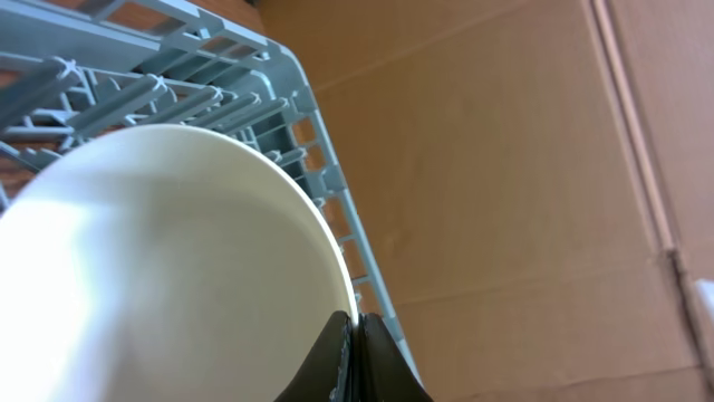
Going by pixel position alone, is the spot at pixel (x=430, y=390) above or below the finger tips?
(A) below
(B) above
A

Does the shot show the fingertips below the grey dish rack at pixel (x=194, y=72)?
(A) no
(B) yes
B

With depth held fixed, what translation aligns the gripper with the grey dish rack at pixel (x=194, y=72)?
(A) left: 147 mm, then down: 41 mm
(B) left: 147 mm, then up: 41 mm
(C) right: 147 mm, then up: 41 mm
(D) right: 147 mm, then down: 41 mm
B

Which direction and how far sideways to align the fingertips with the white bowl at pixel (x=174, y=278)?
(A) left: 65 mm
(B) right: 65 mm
A

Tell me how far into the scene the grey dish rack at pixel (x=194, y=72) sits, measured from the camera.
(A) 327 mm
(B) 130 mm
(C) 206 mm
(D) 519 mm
A

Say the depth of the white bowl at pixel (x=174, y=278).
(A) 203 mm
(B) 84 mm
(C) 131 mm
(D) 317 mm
C

